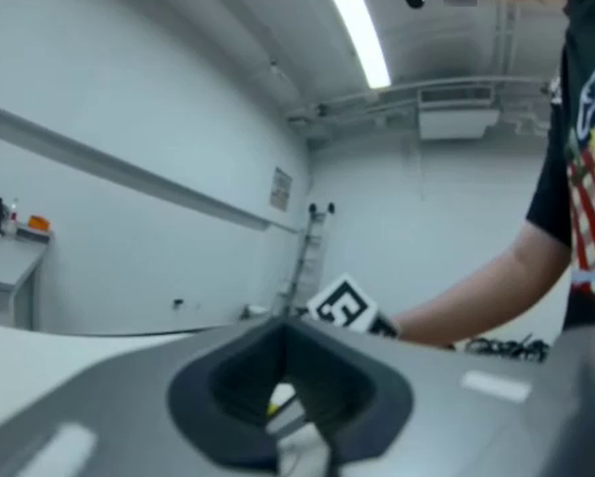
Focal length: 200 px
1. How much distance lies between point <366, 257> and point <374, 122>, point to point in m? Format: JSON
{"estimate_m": 2.16}
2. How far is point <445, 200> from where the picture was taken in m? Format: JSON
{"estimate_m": 2.35}
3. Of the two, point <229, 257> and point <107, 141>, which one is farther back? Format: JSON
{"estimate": "point <229, 257>"}
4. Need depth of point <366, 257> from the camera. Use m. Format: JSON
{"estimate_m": 2.79}
